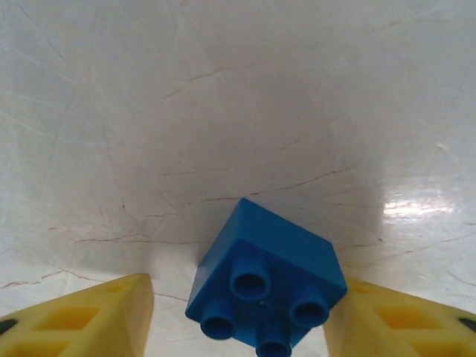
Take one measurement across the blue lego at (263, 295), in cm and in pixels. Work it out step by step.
Physical size ≈ 3.5 cm
Endpoints: (240, 341), (298, 227)
Size in the image = √((298 − 240)² + (341 − 227)²) = 128 px
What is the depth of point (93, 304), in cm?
7.0
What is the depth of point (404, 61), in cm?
6.6
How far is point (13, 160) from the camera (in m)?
0.086
